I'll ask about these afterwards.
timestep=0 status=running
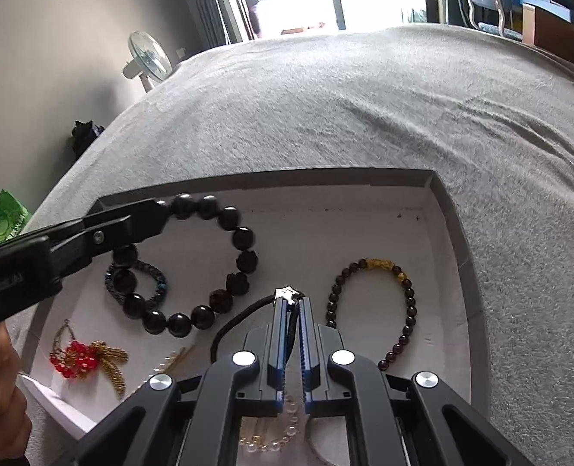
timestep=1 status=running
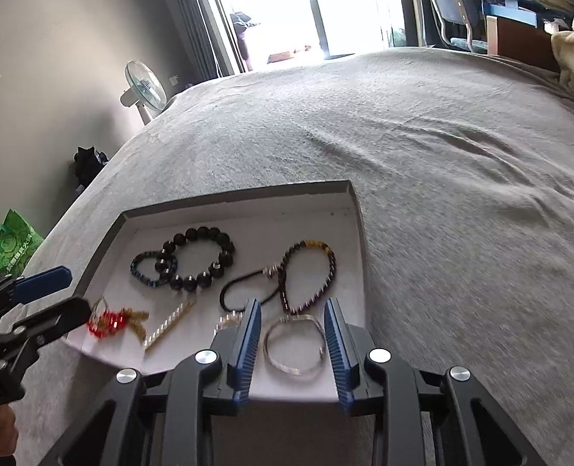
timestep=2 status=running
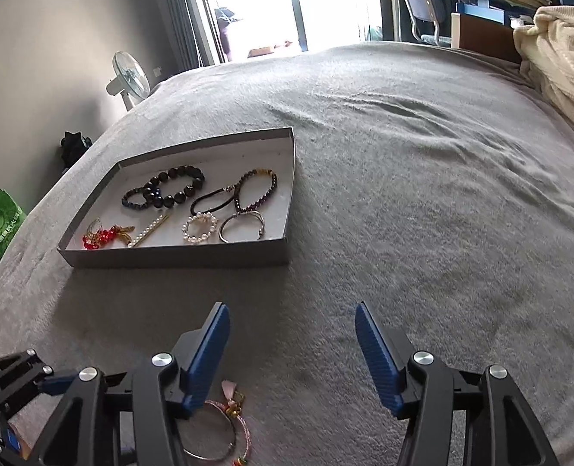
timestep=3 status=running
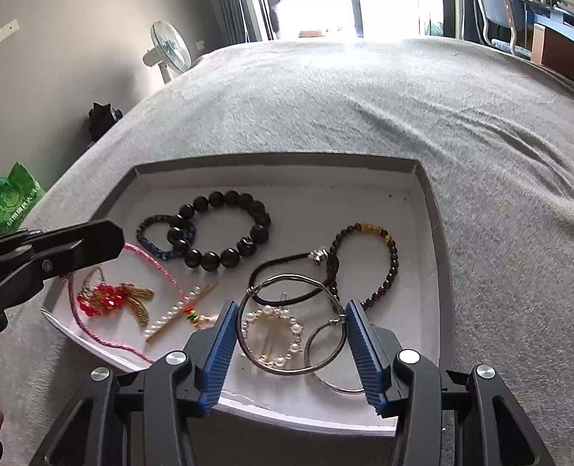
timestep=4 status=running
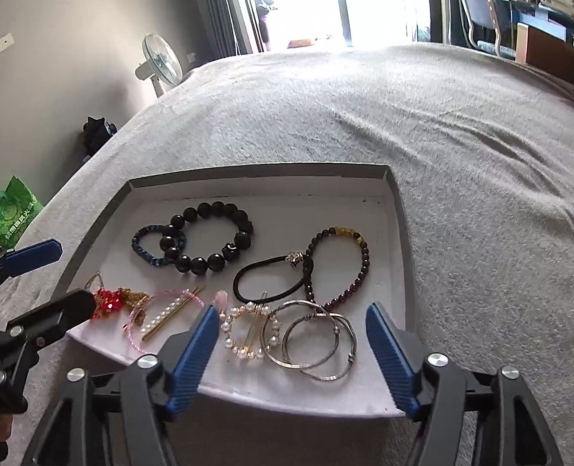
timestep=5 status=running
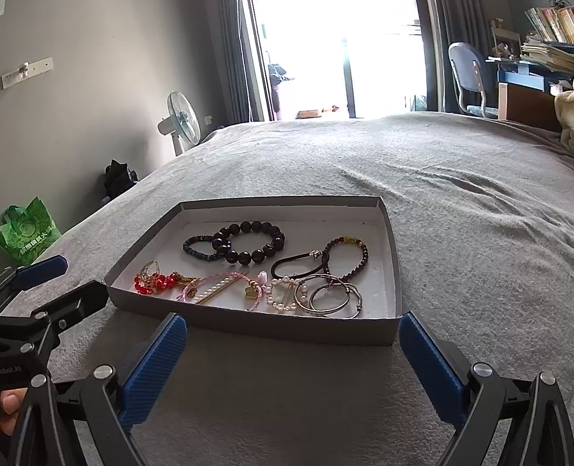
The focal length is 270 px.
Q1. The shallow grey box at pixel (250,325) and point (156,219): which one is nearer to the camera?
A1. Going with the shallow grey box at pixel (250,325).

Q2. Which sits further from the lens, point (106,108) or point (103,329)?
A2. Point (106,108) is more distant.

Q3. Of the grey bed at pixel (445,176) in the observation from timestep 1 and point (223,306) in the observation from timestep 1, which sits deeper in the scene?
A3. The grey bed at pixel (445,176) in the observation from timestep 1 sits farther back.

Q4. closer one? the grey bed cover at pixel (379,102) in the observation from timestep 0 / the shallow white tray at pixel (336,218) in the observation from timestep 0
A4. The shallow white tray is closest.

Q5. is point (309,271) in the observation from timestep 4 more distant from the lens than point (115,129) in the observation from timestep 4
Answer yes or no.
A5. No

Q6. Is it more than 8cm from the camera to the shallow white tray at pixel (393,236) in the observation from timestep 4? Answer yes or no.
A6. Yes

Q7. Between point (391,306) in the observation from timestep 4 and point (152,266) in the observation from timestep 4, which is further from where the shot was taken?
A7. Point (152,266) in the observation from timestep 4 sits farther back.

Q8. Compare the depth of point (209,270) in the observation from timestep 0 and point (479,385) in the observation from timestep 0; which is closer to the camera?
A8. Point (479,385) in the observation from timestep 0 is in front.

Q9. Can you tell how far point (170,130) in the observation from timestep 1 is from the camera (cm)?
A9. 59cm or so.

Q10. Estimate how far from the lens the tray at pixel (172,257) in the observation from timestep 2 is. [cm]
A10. 22cm.

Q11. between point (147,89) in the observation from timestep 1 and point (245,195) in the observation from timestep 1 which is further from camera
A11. My answer is point (147,89) in the observation from timestep 1.

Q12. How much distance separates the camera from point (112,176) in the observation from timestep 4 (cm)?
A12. Depth: 38cm.

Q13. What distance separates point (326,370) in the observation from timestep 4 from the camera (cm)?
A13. Depth: 15cm.

